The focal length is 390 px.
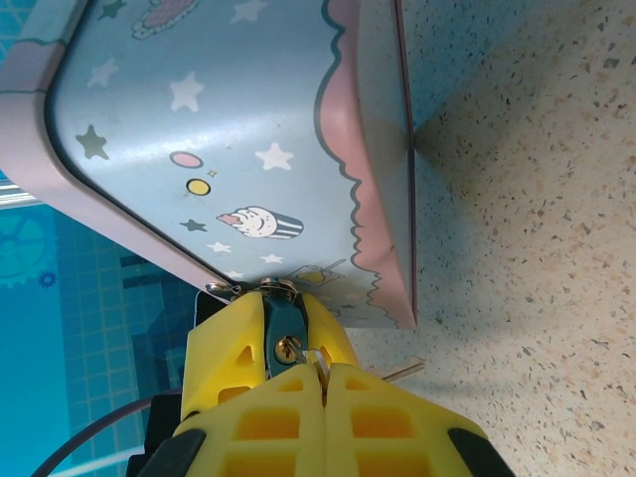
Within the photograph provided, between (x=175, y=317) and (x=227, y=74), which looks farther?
(x=175, y=317)

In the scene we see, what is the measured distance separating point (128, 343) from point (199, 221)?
2.326ft

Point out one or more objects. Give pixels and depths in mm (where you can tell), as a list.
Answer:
- padlock (283,329): 112 mm
- key (315,356)
- pastel tin (230,149): 68 mm

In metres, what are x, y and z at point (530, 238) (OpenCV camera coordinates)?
(0.092, -0.002, 0.169)

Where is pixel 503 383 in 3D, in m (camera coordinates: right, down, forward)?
(0.097, 0.074, 0.203)

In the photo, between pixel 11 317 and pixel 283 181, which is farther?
pixel 11 317

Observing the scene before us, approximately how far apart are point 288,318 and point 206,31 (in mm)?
75

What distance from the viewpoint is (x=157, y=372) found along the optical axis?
69.2 centimetres

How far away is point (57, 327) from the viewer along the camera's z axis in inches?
26.80

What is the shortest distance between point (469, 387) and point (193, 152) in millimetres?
223

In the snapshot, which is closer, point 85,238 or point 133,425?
point 133,425

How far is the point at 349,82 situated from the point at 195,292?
741mm

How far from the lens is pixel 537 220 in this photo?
0.164 metres

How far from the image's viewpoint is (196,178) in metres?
0.075

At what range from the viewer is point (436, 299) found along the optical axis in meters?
0.252

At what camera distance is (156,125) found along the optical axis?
6.7cm

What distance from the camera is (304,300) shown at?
0.122m

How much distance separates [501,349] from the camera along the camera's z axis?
0.200 m
